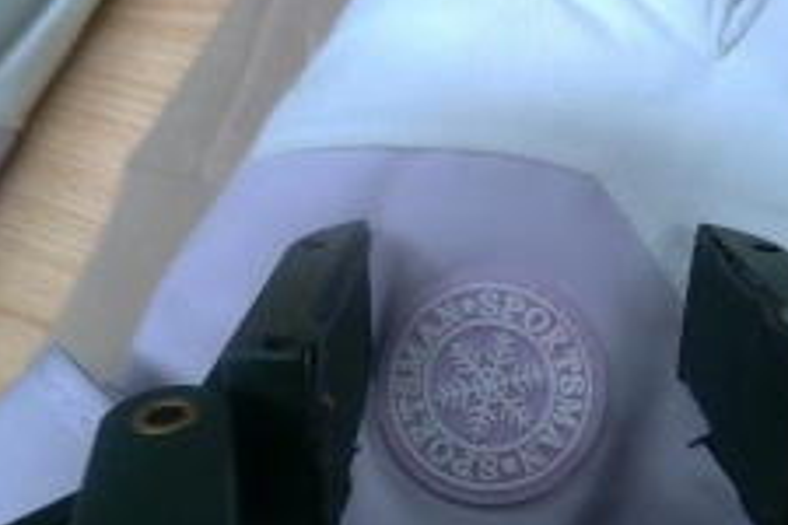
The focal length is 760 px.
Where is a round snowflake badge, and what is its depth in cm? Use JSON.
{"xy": [492, 390], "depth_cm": 9.6}
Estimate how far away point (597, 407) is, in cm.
9.6
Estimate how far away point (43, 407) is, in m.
0.103
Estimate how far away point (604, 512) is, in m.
0.097
